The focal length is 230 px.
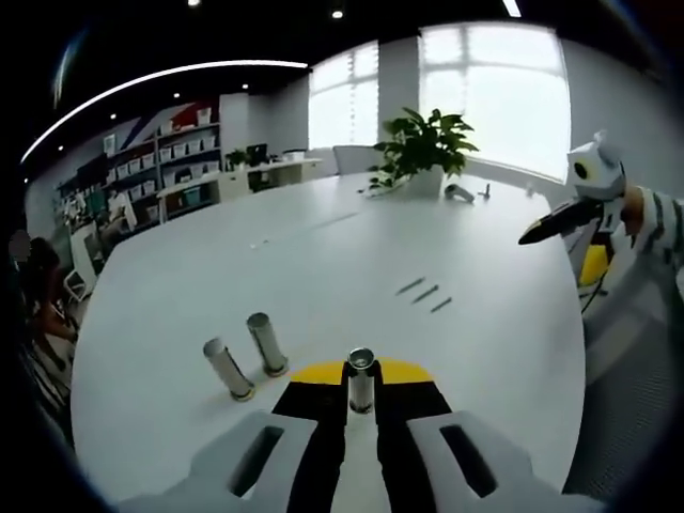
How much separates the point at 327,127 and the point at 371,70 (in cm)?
129.6

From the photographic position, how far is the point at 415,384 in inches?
3.15

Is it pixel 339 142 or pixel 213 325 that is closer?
pixel 213 325

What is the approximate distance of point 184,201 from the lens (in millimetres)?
3478

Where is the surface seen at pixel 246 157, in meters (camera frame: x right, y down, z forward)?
(-1.521, -1.439, 2.610)

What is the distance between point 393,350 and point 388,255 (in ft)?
0.664

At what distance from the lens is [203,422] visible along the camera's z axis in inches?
4.92

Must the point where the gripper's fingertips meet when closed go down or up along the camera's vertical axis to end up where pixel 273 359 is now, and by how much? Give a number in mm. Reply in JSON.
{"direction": "down", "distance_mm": 27}

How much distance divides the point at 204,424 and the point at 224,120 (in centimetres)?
542.5

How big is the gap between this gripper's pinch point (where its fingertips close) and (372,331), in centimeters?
12.4

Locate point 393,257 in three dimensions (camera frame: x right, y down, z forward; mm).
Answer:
(64, -9, 387)

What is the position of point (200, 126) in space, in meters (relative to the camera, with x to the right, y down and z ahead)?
(-3.119, -2.701, 3.092)

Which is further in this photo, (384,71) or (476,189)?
(384,71)

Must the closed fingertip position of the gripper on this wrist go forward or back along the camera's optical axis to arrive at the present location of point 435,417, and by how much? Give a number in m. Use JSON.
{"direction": "back", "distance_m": 0.059}

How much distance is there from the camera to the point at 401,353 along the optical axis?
211mm

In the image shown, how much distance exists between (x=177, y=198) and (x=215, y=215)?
14.058ft

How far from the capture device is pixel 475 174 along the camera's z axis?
2.022 meters

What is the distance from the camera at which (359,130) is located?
115.81 inches

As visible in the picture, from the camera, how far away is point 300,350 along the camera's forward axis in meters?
0.214

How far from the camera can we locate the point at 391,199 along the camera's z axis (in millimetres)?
753

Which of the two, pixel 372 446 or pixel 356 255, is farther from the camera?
pixel 356 255

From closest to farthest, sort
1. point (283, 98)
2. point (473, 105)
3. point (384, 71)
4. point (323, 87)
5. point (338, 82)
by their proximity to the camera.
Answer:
1. point (473, 105)
2. point (384, 71)
3. point (338, 82)
4. point (323, 87)
5. point (283, 98)

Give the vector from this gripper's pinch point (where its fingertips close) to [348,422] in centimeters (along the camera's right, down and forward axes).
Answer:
(-1.0, 6.9, 3.1)

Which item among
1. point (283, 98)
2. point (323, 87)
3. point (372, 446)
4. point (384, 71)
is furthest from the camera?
point (283, 98)

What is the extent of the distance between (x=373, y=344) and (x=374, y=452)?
0.114 meters

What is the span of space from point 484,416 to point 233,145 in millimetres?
5439

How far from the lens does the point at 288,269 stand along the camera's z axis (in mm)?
350
